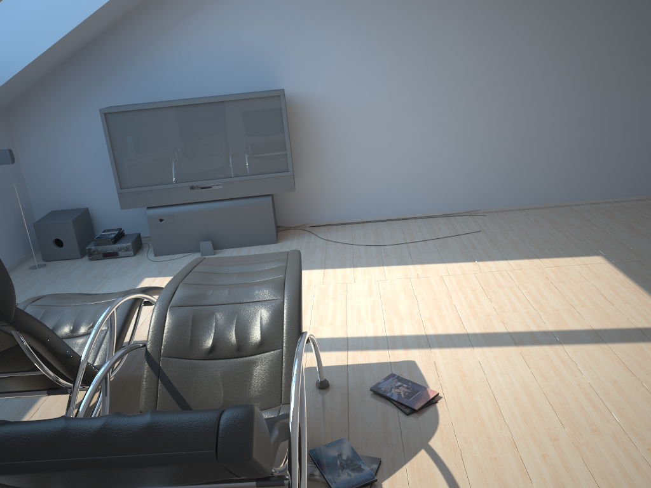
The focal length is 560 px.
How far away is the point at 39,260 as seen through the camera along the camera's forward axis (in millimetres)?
5775

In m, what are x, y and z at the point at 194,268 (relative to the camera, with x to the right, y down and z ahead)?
(-0.71, 0.13, 3.06)

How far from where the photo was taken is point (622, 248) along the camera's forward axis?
460 cm

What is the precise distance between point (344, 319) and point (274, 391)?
1.51 m

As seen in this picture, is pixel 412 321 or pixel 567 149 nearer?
pixel 412 321

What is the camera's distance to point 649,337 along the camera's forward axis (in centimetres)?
327

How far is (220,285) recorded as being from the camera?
285 centimetres

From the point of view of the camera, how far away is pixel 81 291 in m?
4.84

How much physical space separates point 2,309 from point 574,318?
316 centimetres

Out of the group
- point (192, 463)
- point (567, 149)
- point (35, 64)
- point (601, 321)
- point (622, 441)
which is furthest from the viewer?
point (567, 149)

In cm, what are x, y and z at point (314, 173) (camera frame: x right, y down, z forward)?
(-11, -72, 581)

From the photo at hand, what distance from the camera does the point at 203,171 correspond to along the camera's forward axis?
5363 millimetres

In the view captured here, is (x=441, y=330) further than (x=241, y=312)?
Yes

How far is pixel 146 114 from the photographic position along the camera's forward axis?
5167mm

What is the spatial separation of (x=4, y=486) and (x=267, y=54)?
471cm

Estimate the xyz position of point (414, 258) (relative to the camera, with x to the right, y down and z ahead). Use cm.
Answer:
(77, 12, 484)

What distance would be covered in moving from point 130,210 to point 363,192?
2.48m

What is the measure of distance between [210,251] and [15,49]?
7.90 feet

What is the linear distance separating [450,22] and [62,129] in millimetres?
3988

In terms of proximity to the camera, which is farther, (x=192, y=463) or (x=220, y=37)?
(x=220, y=37)

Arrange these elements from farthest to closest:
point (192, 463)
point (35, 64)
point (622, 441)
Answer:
point (35, 64)
point (622, 441)
point (192, 463)

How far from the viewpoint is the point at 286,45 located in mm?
5415

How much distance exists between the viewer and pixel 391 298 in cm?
411
